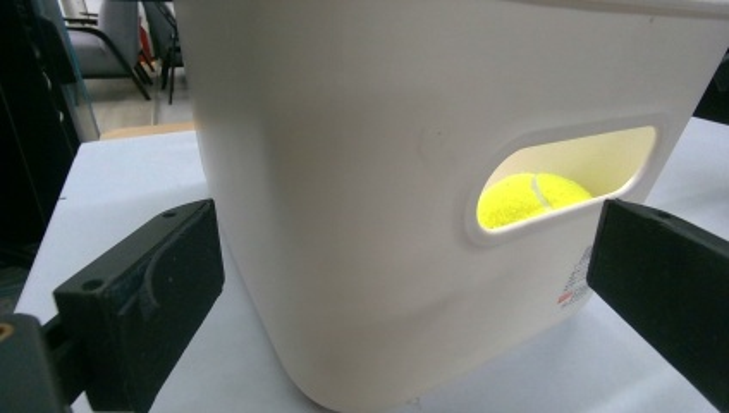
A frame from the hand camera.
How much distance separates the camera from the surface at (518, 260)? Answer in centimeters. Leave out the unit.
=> 14.1
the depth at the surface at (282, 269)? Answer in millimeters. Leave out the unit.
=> 118
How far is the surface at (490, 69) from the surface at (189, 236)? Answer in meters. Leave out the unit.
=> 0.077
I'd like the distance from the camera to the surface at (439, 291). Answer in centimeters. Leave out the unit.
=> 12.6
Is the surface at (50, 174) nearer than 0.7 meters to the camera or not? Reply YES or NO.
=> NO
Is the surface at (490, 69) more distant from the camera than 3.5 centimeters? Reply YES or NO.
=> YES
